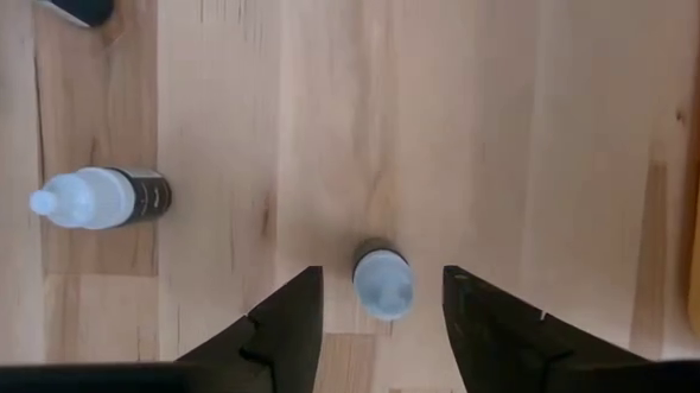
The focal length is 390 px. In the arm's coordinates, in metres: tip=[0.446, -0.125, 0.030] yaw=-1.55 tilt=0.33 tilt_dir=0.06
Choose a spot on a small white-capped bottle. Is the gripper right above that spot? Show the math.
Small white-capped bottle: pixel (97, 197)
Where the gripper would land: (387, 279)
Error right in the picture ≈ -0.078 m
Error up in the picture ≈ 0.023 m
Picture right, in the arm's axes = (cos(yaw), sin(yaw)) = (cos(-1.55), sin(-1.55)) = (0.021, -1.000)
Picture up, in the arm's axes = (-sin(yaw), cos(yaw)) = (1.000, 0.021)
Move = error right * picture right + error up * picture up = -0.078 * (0.021, -1.000) + 0.023 * (1.000, 0.021) = (0.021, 0.078) m
Goal = tip + move = (0.446, -0.125) + (0.021, 0.078) = (0.467, -0.047) m
Distance to move = sqrt(0.021^2 + 0.078^2) = 0.081 m
Lined up (within 0.02 m)? 0.081 >= 0.02, so no
